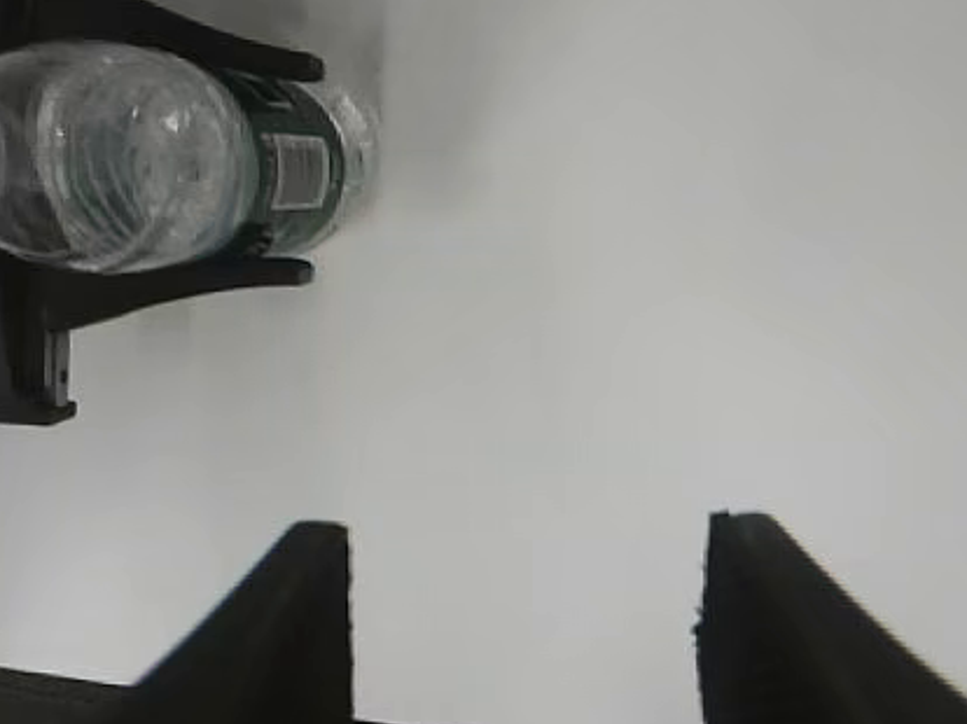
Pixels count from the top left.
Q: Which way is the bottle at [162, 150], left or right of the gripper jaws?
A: Left, no doubt.
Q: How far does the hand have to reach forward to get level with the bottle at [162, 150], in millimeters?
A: Something like 184 millimeters.
